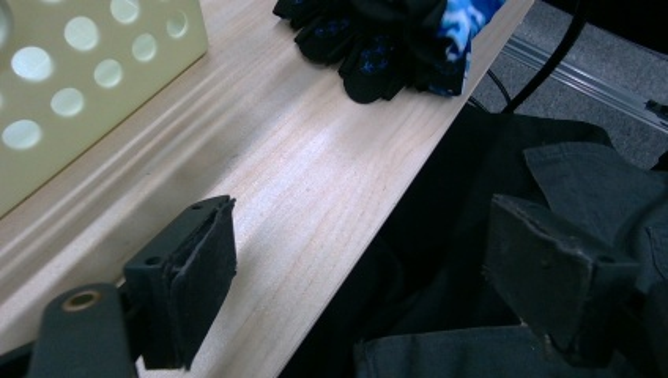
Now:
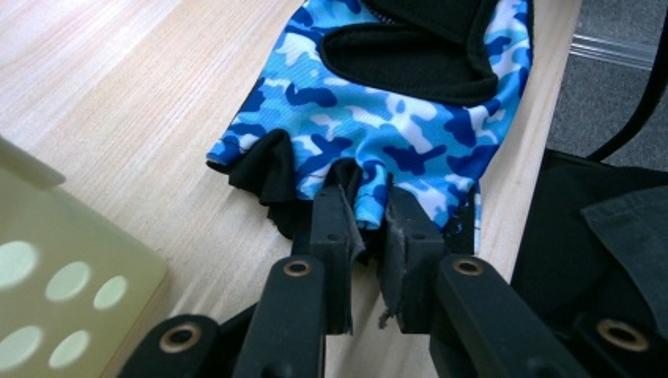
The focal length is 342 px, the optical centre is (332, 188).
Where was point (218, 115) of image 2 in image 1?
out of view
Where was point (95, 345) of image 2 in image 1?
[147, 70]
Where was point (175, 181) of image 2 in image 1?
[216, 5]
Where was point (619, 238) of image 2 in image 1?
[547, 172]
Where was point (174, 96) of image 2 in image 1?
out of view
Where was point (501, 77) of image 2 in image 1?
out of view
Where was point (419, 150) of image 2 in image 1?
out of view
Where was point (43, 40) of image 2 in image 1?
out of view
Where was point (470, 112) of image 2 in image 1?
out of view
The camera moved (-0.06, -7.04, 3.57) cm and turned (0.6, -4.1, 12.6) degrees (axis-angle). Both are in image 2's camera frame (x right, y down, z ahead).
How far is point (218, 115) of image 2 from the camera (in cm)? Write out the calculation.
In image 1: out of view, so can't triangulate
Depth by eye ≈ 14.5 cm
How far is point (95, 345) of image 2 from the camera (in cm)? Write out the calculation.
In image 1: (147, 70)
Lens distortion: small
Without the rotation = (147, 70) rotated by (-0.6, 4.1, -12.6) degrees = (158, 117)
Shift in y = 117 − 345 = -228 px
Pixels from centre = 117 − 188 = -71 px
Depth = (focal length × move down − pixels from centre × move ahead) ÷ shift = (342 × (-7.04) − (-71) × 3.57) ÷ (-228) = (-2407.68 − (-253.47)) ÷ (-228) = -2154.21 ÷ (-228) = 9.4 cm
